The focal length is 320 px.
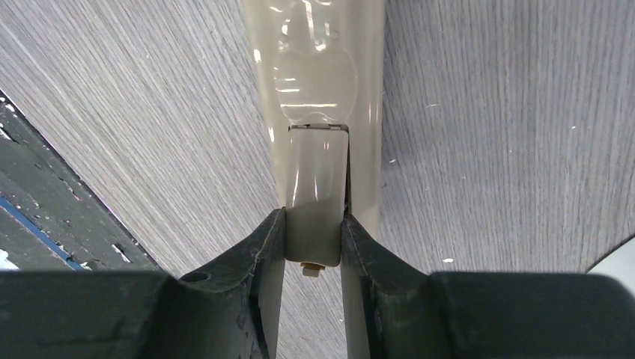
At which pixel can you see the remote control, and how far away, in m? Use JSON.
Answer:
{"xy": [322, 67], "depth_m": 0.115}

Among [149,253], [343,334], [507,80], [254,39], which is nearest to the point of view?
[254,39]

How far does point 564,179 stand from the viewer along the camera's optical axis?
0.511 feet

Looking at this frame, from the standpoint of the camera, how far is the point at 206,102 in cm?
15.0

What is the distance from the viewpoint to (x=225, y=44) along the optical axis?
5.27 inches

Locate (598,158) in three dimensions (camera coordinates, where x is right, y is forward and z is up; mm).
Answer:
(129, 148, 10)

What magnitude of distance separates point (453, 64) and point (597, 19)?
0.164 feet

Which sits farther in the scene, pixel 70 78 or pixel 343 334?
pixel 343 334

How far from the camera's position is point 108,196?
0.191m

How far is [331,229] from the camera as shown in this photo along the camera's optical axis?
131mm

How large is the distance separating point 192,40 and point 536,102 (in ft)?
0.482

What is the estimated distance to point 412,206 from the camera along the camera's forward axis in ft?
0.572

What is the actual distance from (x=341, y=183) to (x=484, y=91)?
0.072 meters

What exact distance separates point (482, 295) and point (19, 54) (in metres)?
0.201

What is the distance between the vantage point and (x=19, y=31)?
0.139 metres

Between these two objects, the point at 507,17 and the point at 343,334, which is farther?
the point at 343,334

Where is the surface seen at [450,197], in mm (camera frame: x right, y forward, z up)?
(68, 168, -9)

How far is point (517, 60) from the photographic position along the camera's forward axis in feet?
0.416
